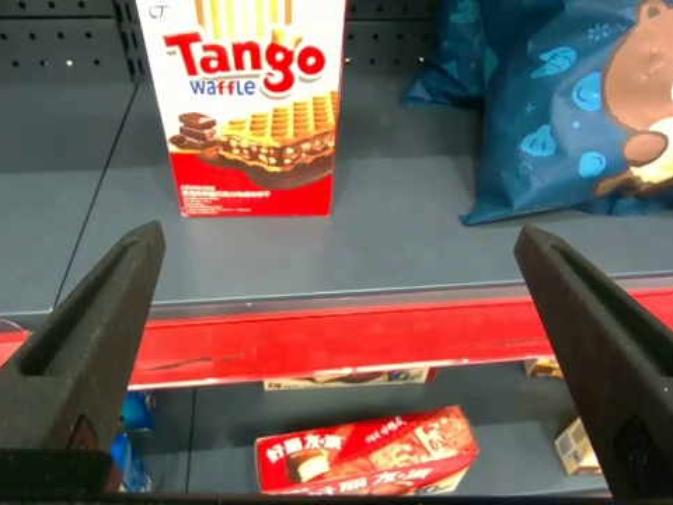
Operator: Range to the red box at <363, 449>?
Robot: about 508 mm
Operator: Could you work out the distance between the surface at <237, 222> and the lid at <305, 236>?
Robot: lid not found
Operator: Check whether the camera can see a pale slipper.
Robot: no
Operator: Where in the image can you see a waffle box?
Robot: <250, 104>
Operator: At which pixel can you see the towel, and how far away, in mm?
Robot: towel not found
